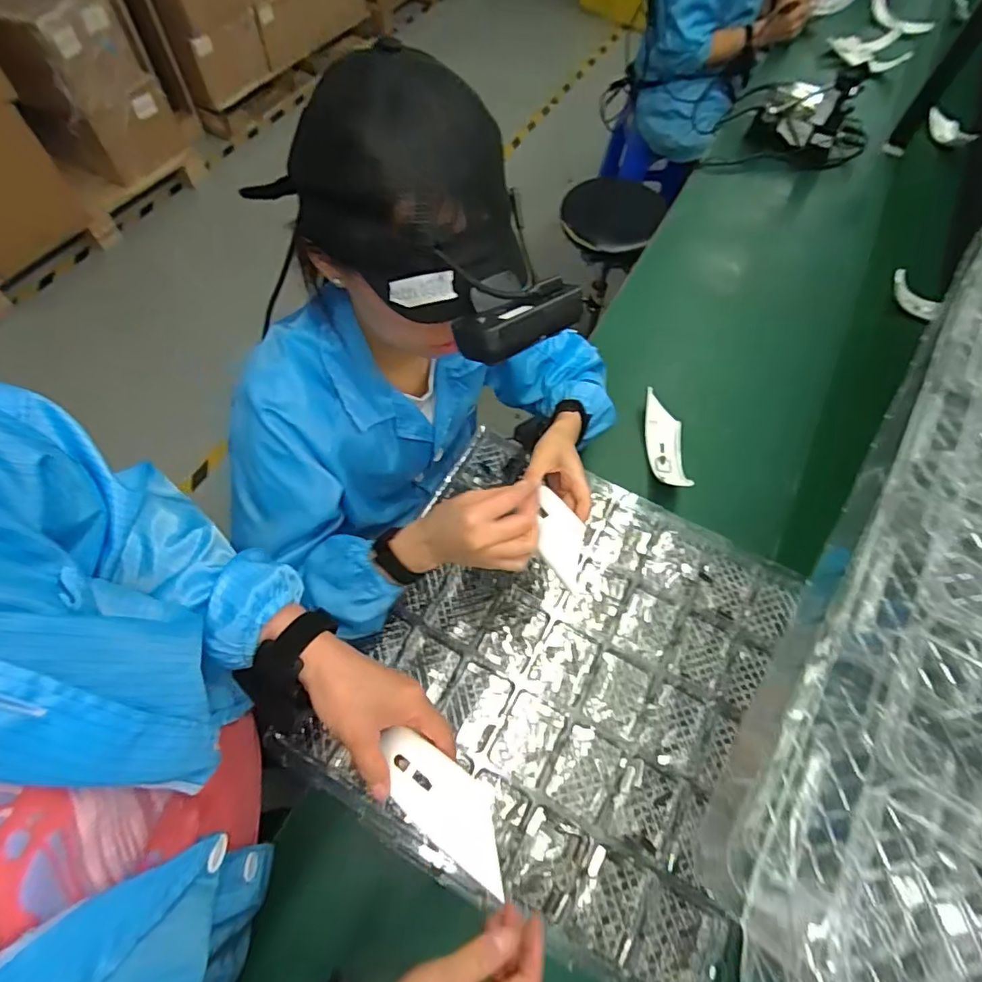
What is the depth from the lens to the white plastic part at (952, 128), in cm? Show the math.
Edge pixels: (930, 109), (973, 141)
Actual size across the line of sight: about 12.2 cm
Size in pixels = sqrt((973 - 930)^2 + (141 - 109)^2) = 54 px
Focal length: about 540 px
Depth = focal length * actual size / size in pixels = 540 * 12.2 / 54 = 122.0 cm
